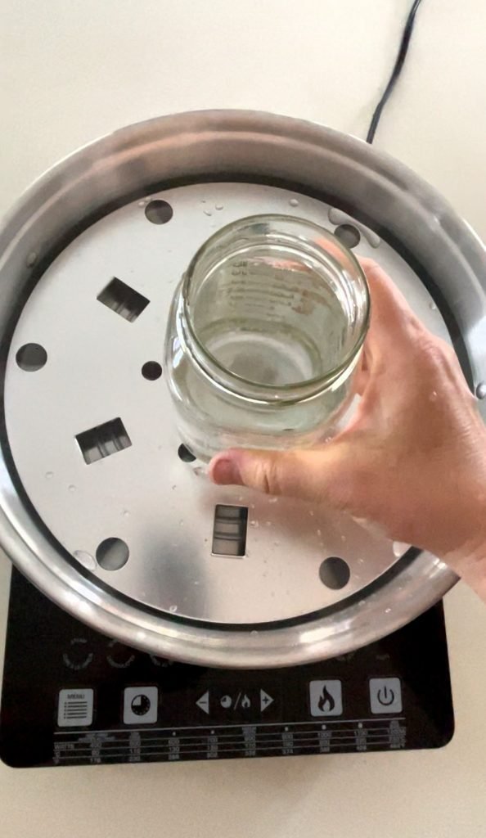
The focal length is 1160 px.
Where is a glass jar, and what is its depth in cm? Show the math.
Location: (266, 337)
Endpoints: (207, 461), (304, 221)
Span in the image = √((304 − 207)² + (461 − 221)²) = 259 px
Real span ≈ 12.0 cm
Distance from the camera = focal length × real span ÷ span in the image = 1160 × 12.0 ÷ 259 = 53.7 cm
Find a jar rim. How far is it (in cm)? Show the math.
Location: (248, 384)
Endpoints: (272, 213), (272, 403)
Span in the image = 403 − 213 = 190 px
Real span ≈ 8.0 cm
Distance from the camera = focal length × real span ÷ span in the image = 1160 × 8.0 ÷ 190 = 48.8 cm
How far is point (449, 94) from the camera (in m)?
0.733
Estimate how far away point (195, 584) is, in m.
0.559
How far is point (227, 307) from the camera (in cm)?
56.2
